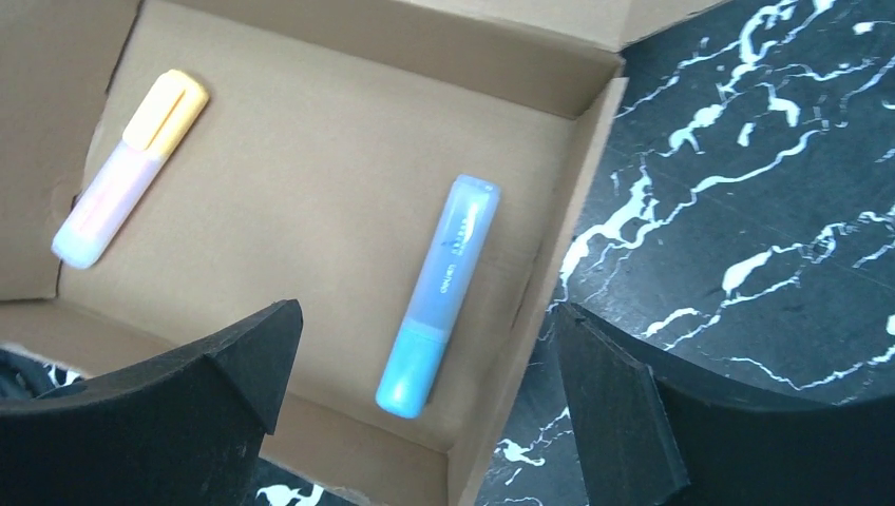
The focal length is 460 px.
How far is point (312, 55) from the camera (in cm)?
23.7
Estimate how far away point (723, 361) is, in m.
0.22
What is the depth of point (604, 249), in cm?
22.2
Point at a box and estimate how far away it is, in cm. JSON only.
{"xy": [380, 95], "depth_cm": 23.3}
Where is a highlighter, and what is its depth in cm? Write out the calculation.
Pixel: (169, 110)
Endpoints: (66, 264), (190, 77)
Size in pixels = sqrt((190 - 66)**2 + (264 - 77)**2) = 224 px
Physical size ~ 12.0 cm
Depth = focal length * physical size / size in pixels = 460 * 12.0 / 224 = 24.6 cm
